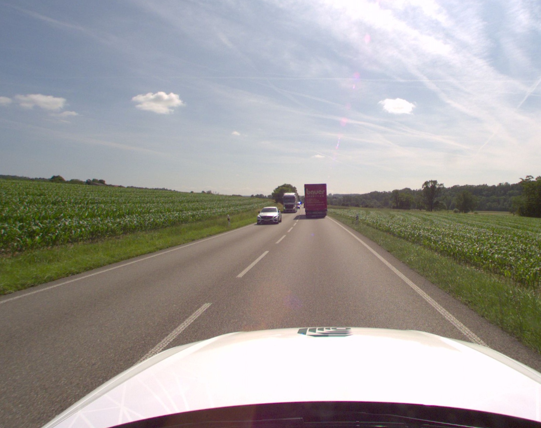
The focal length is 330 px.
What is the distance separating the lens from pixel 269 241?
14.3 metres

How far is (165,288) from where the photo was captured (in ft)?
21.6

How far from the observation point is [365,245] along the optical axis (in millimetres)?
11553

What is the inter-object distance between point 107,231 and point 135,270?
26.9 ft

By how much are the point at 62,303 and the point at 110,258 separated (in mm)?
4628

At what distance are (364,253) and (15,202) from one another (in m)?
22.4

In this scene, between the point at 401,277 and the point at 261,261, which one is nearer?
the point at 401,277

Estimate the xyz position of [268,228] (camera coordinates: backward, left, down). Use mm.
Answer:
(-23103, -62, 967)

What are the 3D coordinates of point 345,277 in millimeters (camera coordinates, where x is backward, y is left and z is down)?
(-6668, -1598, 1304)

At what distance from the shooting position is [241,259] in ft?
31.9

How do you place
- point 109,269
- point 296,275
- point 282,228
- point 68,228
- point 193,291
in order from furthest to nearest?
point 282,228 → point 68,228 → point 109,269 → point 296,275 → point 193,291

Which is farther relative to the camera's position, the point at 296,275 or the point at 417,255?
the point at 417,255

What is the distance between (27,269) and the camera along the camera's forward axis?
29.6 ft

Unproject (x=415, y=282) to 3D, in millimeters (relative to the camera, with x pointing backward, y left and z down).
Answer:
(-5967, -2827, 1312)

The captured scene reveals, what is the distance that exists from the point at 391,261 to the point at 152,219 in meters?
16.4

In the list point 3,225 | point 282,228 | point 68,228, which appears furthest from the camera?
point 282,228

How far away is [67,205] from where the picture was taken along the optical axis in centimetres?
2482

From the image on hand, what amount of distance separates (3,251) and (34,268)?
13.3ft

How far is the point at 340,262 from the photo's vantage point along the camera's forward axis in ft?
27.8

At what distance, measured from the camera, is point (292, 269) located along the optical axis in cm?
781

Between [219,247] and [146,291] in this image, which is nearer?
[146,291]

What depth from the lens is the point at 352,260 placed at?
8522 millimetres

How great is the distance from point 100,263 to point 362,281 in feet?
23.2
